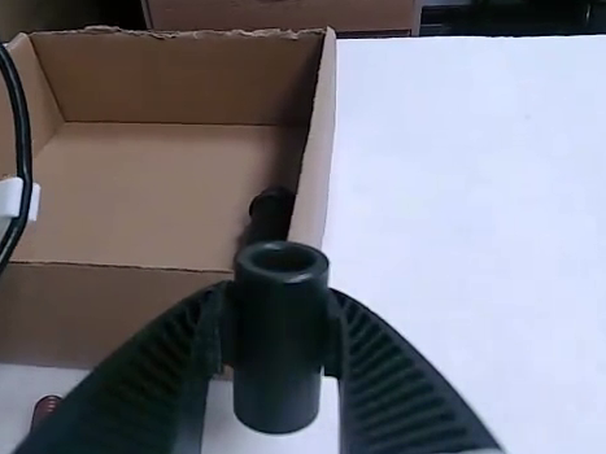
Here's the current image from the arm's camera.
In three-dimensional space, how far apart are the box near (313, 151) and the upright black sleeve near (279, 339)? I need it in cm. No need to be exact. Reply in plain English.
The segment joining the box near (313, 151) and the upright black sleeve near (279, 339) has a length of 9cm.
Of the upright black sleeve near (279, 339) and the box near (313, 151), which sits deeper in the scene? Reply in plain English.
Depth comparison of the upright black sleeve near (279, 339) and the box near (313, 151): the farther is the box.
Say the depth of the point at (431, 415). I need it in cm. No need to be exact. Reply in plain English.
The camera is separated from the point at (431, 415) by 9cm.
